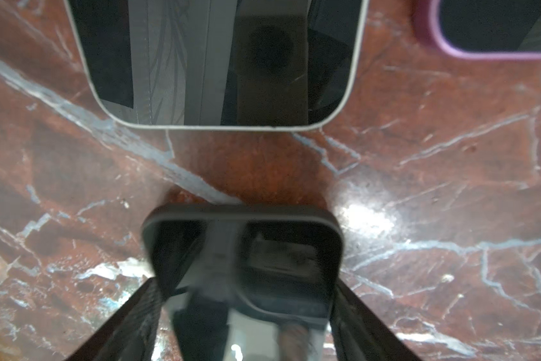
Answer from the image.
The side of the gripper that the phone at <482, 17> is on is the right.
